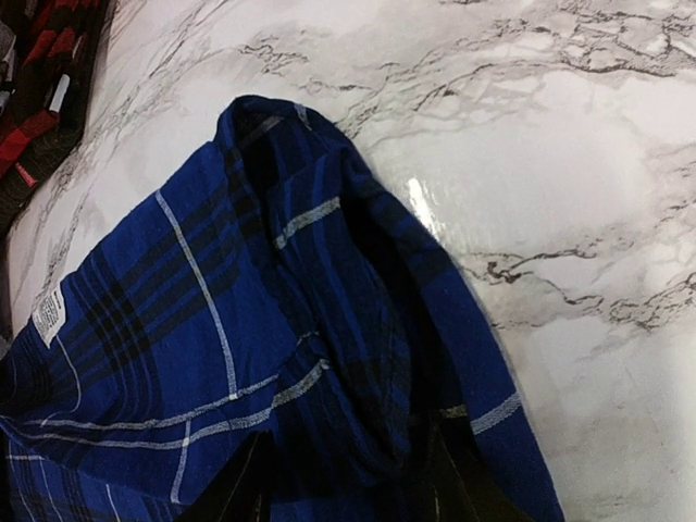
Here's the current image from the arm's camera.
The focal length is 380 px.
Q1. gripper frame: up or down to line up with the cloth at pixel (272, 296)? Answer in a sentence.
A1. The gripper should go up.

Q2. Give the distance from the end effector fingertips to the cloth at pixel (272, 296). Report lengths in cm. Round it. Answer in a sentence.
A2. It's 5 cm.

